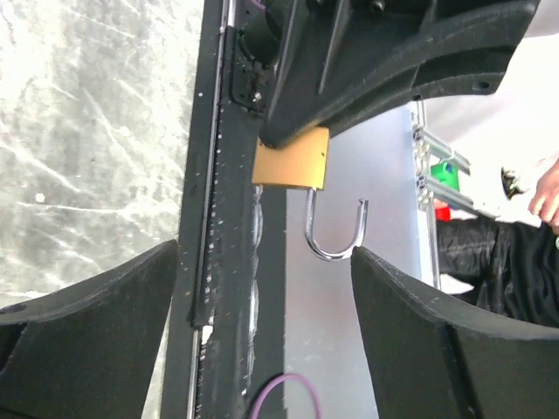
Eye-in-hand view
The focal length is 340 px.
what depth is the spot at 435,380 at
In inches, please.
2.7 inches.
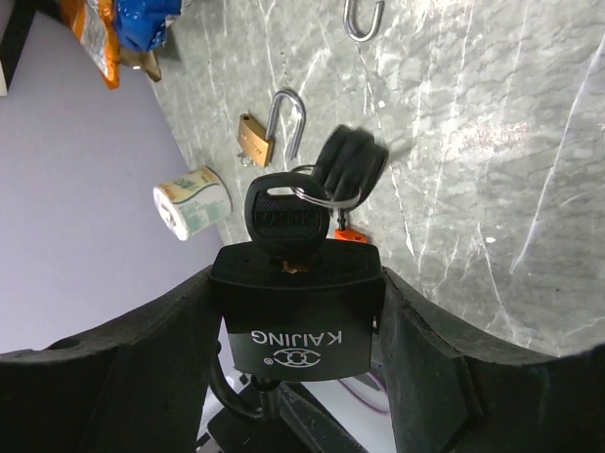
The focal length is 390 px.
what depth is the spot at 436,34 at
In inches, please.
10.1 inches.
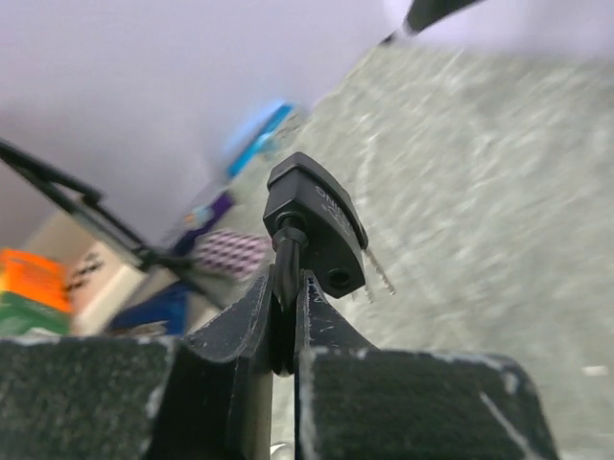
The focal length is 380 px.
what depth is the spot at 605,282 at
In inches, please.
15.5 inches.
